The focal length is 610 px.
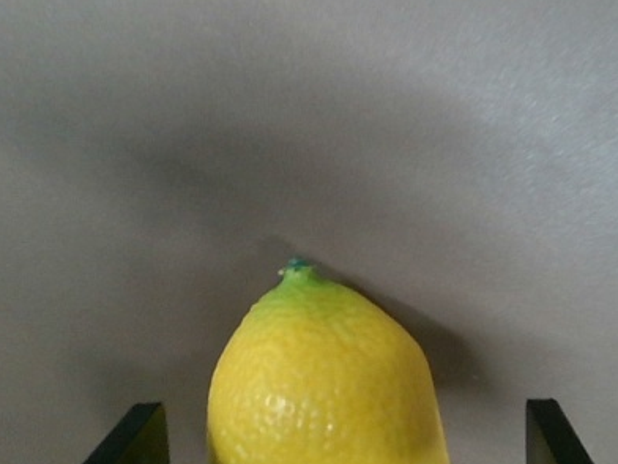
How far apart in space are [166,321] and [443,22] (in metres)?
0.119

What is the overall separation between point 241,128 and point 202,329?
0.199 feet

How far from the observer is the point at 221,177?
0.180 m

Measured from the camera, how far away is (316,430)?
0.443ft

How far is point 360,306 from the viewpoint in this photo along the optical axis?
159 millimetres

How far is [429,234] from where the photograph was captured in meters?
0.172

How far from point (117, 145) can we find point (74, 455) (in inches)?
3.84

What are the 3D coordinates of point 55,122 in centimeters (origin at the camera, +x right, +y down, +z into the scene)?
(-7.3, -3.2, 18.6)

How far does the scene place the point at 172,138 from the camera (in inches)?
7.11

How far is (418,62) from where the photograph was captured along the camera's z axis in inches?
6.45

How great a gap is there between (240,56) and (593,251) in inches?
4.49

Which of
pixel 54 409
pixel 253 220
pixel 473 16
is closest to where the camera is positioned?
pixel 473 16

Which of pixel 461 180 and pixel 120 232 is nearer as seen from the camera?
pixel 461 180

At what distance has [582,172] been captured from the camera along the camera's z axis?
16.1cm

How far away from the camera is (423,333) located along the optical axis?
177mm

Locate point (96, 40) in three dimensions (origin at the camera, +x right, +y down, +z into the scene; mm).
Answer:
(-60, -55, 180)

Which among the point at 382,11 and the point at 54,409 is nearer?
the point at 382,11
